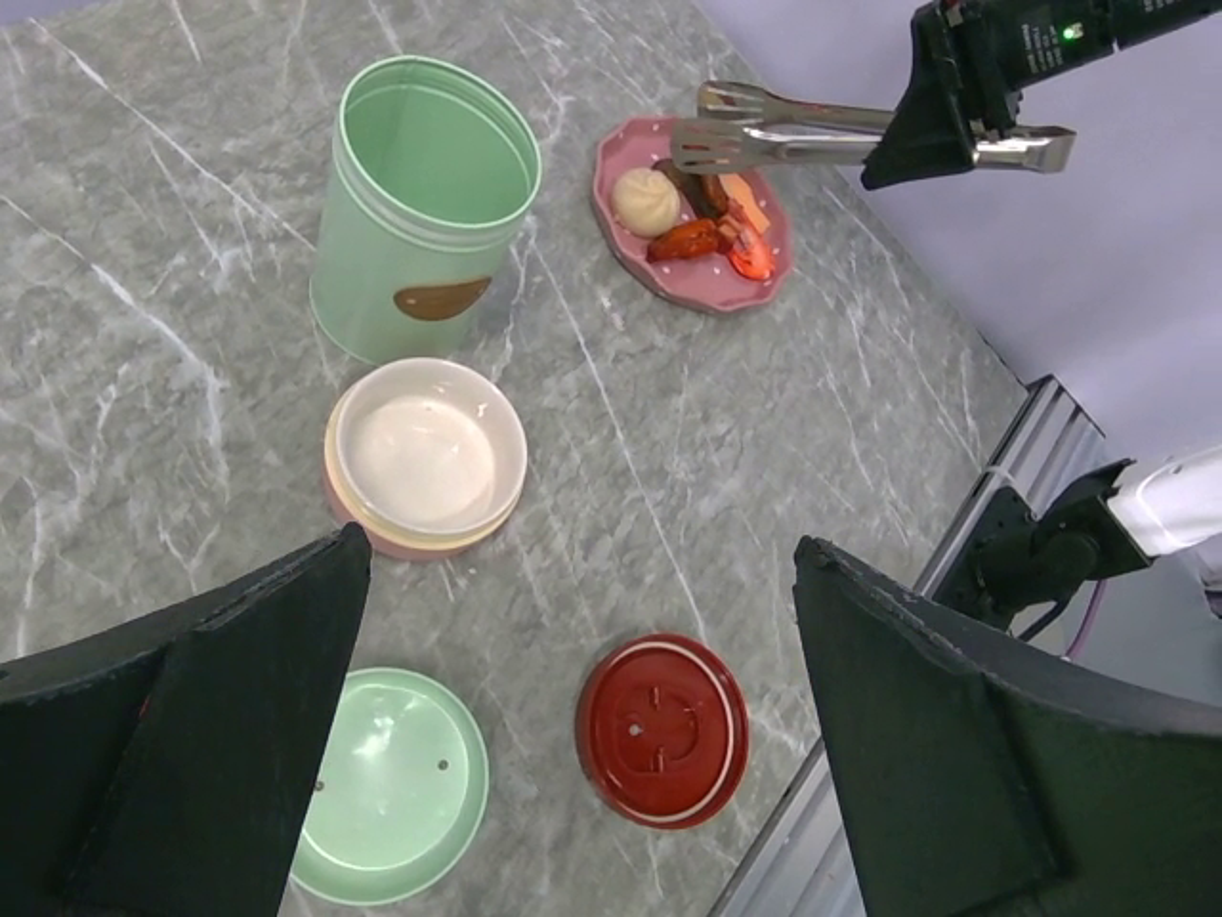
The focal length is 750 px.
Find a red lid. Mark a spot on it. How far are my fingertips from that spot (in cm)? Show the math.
Where the fingertips would meet: pixel (578, 552), depth ≈ 14.9 cm
Red lid: pixel (663, 707), depth ≈ 48.2 cm
Forward = object depth - fingertip depth = 48.2 - 14.9 = 33.3 cm
Right of the fingertips ≈ 4.1 cm
Down from the fingertips ≈ 14.0 cm
Straight-line distance = √(forward² + right² + down²) = √(33.3² + 4.1² + 14.0²) = 36.4 cm
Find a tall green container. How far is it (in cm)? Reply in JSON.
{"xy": [434, 153], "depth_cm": 44.3}
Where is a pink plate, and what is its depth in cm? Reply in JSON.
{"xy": [707, 285], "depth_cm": 62.8}
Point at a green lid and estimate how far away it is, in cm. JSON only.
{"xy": [401, 793], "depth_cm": 39.3}
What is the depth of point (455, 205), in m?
0.463
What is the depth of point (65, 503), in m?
0.387
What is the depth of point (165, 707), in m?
0.082
